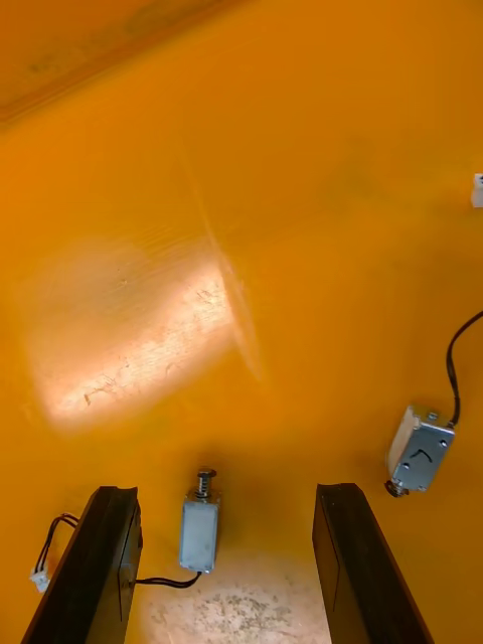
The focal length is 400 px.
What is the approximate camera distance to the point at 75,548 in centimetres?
7.9

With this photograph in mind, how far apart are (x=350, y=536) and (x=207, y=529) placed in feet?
0.17

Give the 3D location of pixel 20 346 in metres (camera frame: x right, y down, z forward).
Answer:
(-0.073, 0.012, 0.136)

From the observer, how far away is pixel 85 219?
0.431ft

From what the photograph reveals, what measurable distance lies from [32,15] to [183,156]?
7.2cm

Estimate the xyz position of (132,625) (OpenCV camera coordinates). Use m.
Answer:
(-0.034, 0.107, 0.133)

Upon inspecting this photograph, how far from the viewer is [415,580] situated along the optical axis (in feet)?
0.39

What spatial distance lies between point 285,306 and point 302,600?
0.09 meters

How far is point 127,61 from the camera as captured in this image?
128 millimetres

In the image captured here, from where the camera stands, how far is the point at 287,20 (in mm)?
120

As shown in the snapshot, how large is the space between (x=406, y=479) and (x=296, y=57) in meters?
0.13

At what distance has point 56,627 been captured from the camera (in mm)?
63

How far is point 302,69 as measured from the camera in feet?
0.39

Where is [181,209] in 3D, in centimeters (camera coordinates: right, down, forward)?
(-1.6, -3.3, 12.6)

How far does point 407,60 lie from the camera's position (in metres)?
0.12

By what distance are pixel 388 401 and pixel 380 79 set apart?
96 mm

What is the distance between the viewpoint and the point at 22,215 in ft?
0.44

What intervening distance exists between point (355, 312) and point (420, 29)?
0.09m
